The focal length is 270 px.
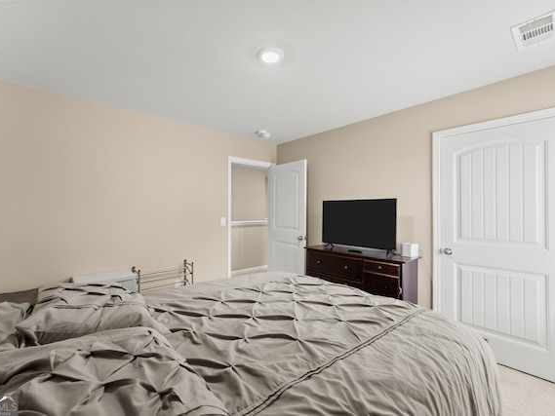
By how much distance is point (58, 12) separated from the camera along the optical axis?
1560 mm

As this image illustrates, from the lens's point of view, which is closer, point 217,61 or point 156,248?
point 217,61

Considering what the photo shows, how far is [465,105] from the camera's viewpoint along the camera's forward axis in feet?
9.01

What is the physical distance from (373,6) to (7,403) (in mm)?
2208

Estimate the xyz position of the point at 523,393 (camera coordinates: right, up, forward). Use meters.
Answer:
(1.86, -1.41, 2.13)

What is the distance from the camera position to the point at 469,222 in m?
2.70

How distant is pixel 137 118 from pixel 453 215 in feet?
12.0

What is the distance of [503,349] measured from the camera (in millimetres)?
2487

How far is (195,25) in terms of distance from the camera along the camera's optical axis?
1710mm

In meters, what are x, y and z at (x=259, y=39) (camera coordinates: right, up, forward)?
(-0.12, 1.16, 1.86)

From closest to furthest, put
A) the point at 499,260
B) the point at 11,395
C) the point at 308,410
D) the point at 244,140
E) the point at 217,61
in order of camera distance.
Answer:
the point at 11,395 → the point at 308,410 → the point at 217,61 → the point at 499,260 → the point at 244,140

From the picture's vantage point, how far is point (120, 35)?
178cm

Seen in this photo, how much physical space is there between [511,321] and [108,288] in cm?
317

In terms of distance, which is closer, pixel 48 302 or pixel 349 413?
pixel 349 413

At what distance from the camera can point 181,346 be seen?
107 centimetres

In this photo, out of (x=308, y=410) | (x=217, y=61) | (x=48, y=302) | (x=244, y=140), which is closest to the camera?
(x=308, y=410)

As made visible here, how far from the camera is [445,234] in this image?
113 inches

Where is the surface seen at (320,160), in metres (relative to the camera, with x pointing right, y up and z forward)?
(0.64, 0.72, 4.10)

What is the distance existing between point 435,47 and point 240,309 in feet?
7.33

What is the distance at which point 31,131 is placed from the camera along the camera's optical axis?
252 cm

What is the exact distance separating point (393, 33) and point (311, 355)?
6.53ft

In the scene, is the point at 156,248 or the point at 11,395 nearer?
the point at 11,395

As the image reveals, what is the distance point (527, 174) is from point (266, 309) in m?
2.51
